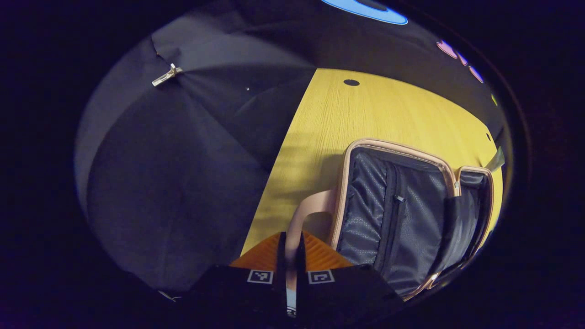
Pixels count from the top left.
Of the yellow table near (x=366, y=114) and the pink handle near (x=311, y=207), the more remote from the camera is the yellow table.
From the viewpoint of this photo, the pink suitcase near (x=392, y=146) is sixteen centimetres away.
The depth at the point at (x=311, y=151) is twenty-six centimetres.
